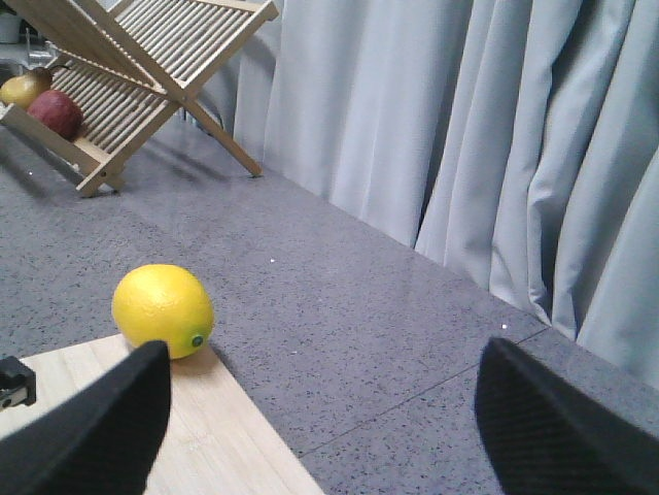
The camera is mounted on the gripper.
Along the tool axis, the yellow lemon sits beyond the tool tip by 218 mm.
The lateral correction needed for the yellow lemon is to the left.
